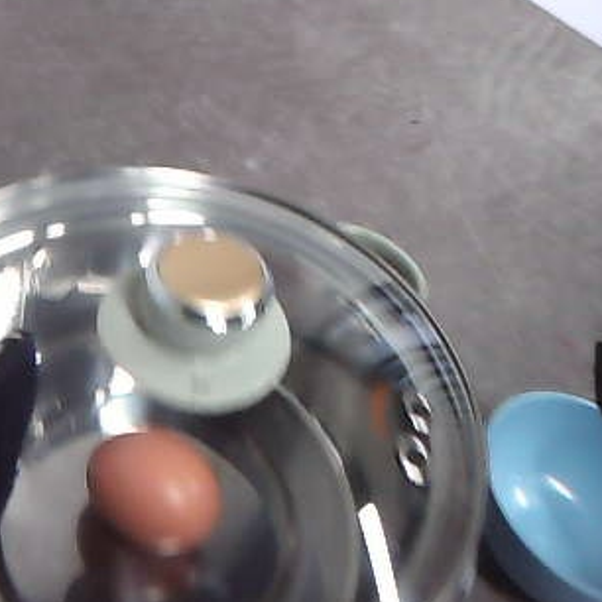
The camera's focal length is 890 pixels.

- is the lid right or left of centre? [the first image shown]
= left
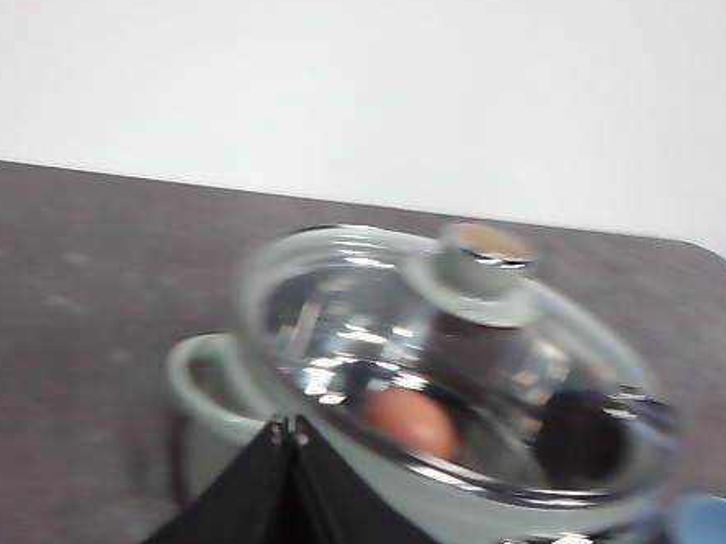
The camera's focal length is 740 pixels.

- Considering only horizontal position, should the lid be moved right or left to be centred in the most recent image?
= left
